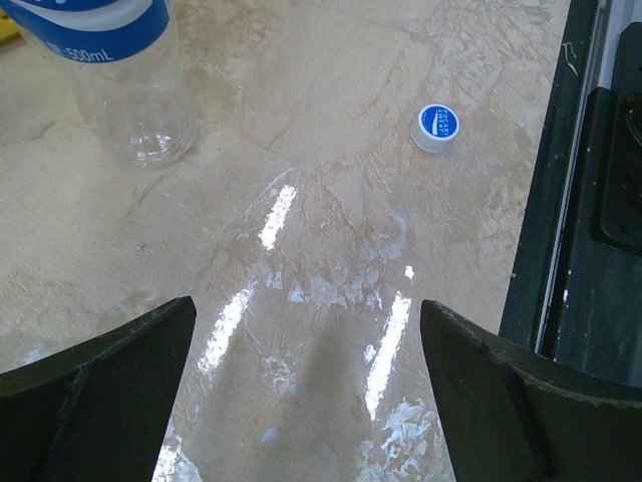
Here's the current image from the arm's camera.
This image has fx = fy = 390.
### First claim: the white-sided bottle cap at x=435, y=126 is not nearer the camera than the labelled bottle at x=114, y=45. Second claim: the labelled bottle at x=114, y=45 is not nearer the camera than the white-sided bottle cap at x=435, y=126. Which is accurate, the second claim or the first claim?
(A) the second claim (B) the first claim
(B)

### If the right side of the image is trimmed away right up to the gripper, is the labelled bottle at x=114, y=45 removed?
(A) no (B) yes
(A)

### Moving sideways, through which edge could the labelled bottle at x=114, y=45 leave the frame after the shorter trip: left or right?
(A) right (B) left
(B)

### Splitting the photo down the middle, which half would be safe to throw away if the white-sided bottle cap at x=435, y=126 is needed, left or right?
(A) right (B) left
(B)

